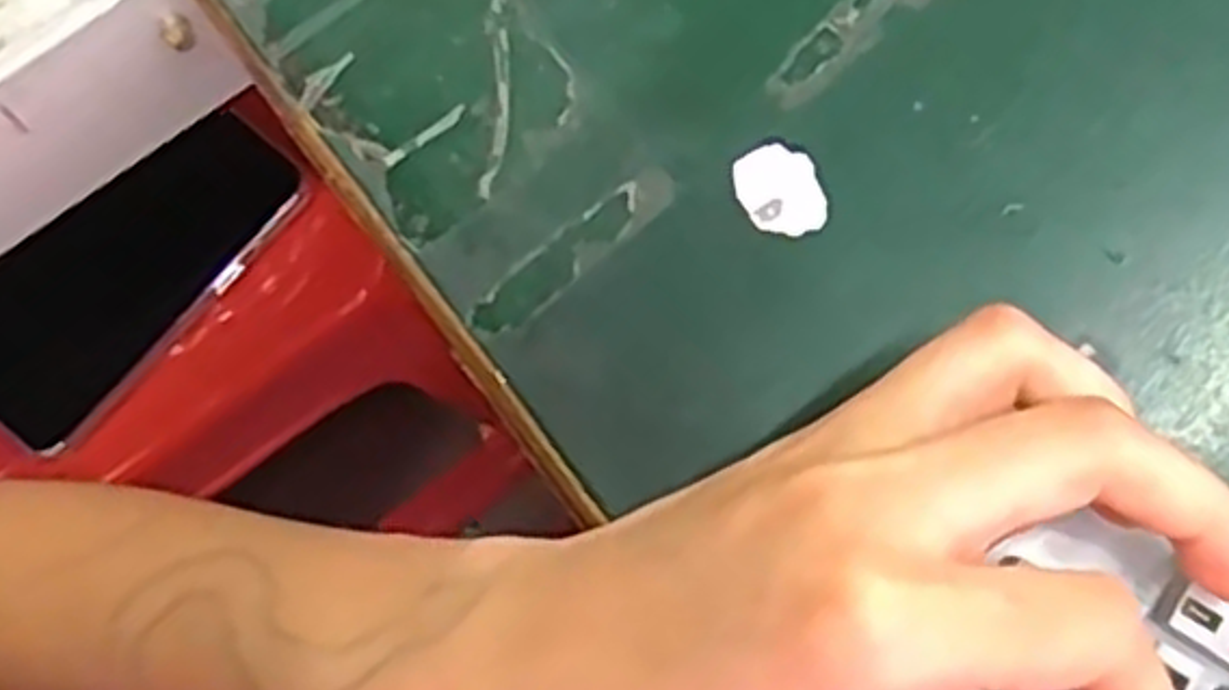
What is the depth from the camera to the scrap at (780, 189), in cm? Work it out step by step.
Opposite edges: (733, 190), (826, 191)
True size across the line of sight ≈ 2.0 cm
Size in pixels = √((826 − 733)² + (191 − 190)²) = 93 px
Focal length ≈ 1270 px
Depth = focal length × true size ÷ size in pixels = 1270 × 2.0 ÷ 93 = 27.3 cm
